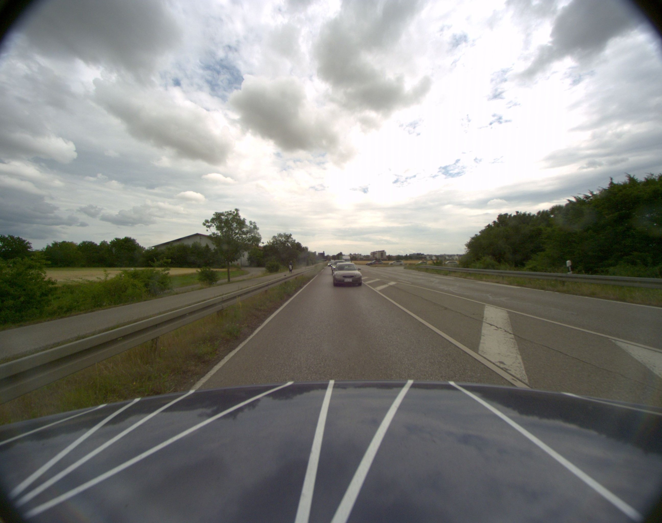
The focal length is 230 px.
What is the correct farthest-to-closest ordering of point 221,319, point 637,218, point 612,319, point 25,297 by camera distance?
1. point 637,218
2. point 25,297
3. point 612,319
4. point 221,319

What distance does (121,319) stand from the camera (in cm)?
741

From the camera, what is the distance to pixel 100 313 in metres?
8.51

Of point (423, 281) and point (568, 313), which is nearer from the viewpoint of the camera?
point (568, 313)

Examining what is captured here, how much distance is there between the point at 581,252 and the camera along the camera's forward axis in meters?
14.4

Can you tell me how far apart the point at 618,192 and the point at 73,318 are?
27958 millimetres

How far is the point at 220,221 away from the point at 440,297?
18.7m

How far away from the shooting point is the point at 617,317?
605 centimetres

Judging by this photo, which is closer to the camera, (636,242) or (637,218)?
(636,242)

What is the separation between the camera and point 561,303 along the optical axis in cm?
796

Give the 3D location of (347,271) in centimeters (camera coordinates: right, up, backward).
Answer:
(110, -51, -1701)

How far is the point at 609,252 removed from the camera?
564 inches

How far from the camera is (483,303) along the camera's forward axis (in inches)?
327

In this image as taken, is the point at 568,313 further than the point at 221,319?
Yes

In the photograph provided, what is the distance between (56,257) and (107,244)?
395 inches

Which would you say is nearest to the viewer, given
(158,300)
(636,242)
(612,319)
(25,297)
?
(612,319)

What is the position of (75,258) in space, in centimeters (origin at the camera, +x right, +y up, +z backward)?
(-6473, 142, -5871)

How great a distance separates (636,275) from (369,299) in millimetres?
12971

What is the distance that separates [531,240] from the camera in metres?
26.6

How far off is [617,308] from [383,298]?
23.1 feet

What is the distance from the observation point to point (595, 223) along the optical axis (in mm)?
14833

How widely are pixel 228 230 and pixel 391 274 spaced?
16378mm

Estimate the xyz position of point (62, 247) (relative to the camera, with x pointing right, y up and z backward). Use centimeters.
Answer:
(-6678, 405, -5759)
